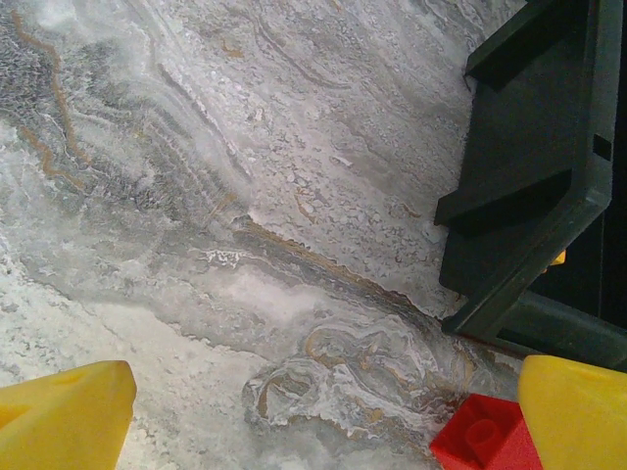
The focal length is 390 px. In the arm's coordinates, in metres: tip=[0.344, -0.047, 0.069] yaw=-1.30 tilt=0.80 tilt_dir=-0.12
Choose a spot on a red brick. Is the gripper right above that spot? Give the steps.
Red brick: at (485, 443)
Going straight down, the gripper lands at: (270, 367)
Gap right in the image: about 0.076 m
Gap up in the image: about -0.026 m
Image right, in the arm's axes = (cos(yaw), sin(yaw)) = (cos(-1.30), sin(-1.30)) = (0.267, -0.964)
Image up, in the arm's axes = (-sin(yaw), cos(yaw)) = (0.964, 0.267)
Move = gap right * image right + gap up * image up = 0.076 * (0.267, -0.964) + (-0.026) * (0.964, 0.267) = (-0.005, -0.080) m
Target = tip + move = (0.344, -0.047) + (-0.005, -0.080) = (0.339, -0.127) m
Distance to move = sqrt((-0.005)^2 + (-0.080)^2) = 0.080 m
Lined up (within 0.02 m)? 0.080 >= 0.02, so no
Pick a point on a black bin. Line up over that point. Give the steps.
Black bin: at (539, 176)
Going straight down, the gripper lands at: (270, 367)
Gap right in the image: about 0.071 m
Gap up in the image: about 0.061 m
Image right, in the arm's axes = (cos(yaw), sin(yaw)) = (cos(-1.30), sin(-1.30)) = (0.267, -0.964)
Image up, in the arm's axes = (-sin(yaw), cos(yaw)) = (0.964, 0.267)
Move = gap right * image right + gap up * image up = 0.071 * (0.267, -0.964) + 0.061 * (0.964, 0.267) = (0.078, -0.052) m
Target = tip + move = (0.344, -0.047) + (0.078, -0.052) = (0.422, -0.099) m
Distance to move = sqrt(0.078^2 + (-0.052)^2) = 0.094 m
Lined up before the move (within 0.02 m)? 0.094 >= 0.02, so no
